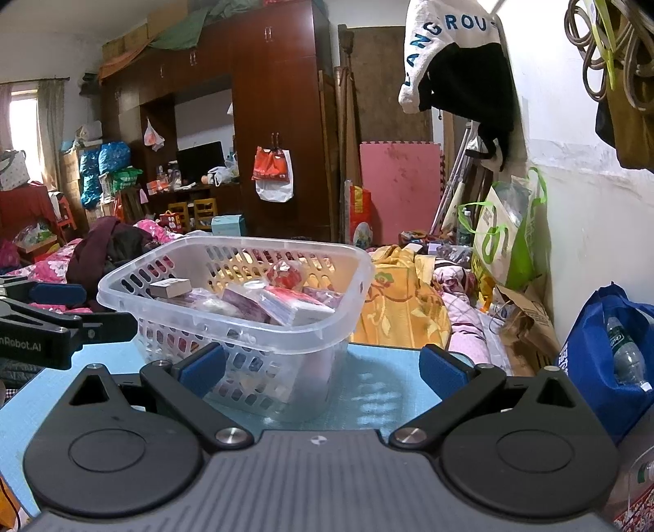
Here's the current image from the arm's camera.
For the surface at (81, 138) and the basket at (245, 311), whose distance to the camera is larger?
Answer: the surface at (81, 138)
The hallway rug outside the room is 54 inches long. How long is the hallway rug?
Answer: 54 inches
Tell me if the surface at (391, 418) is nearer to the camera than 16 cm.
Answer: no
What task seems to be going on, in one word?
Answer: Sorting
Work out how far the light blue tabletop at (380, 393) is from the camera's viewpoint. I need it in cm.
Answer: 30.6 cm
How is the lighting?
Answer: The room is lit fairly evenly, with a bright, washed-out window at the far left.
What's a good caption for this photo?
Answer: A robot gripper faces a plastic basket of small packages in a cluttered room.
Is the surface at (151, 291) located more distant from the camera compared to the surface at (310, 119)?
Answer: no
